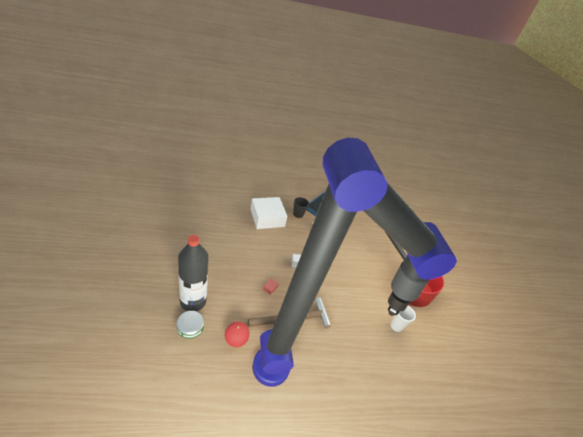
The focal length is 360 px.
the bottle at 193,274 vs the cup at 299,207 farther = cup
camera depth of the block at 270,286 (metres) = 1.31
depth of the point at 339,175 (metres) = 0.58
farther from viewpoint the point at 265,183 vs the point at 254,320 = point at 265,183
the point at 220,68 camera range (metres) = 2.70
the point at 151,280 depth (metres) = 1.27
range to the point at 498,228 (metres) = 1.87
